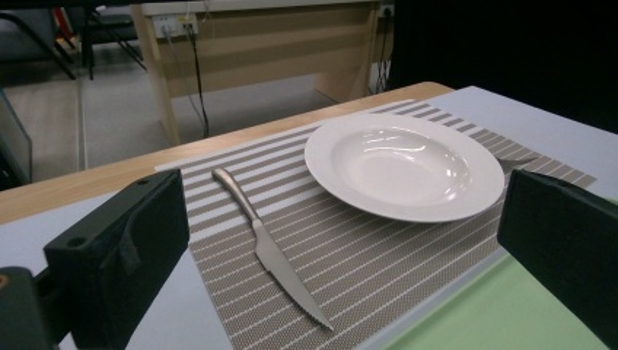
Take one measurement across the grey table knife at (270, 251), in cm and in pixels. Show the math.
True size ≈ 2.0 cm
Edge pixels: (259, 259), (278, 246)
Apparent size = √((278 - 259)² + (259 - 246)²) = 23 px
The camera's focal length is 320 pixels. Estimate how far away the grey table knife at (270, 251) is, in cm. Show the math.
Depth = focal length × true size / apparent size = 320 × 2.0 / 23 = 27.8 cm
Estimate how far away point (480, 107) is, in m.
0.557
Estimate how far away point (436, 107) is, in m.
0.555
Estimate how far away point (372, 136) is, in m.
0.418
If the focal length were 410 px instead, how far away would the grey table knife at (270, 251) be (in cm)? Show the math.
Depth = focal length × true size / apparent size = 410 × 2.0 / 23 = 35.7 cm
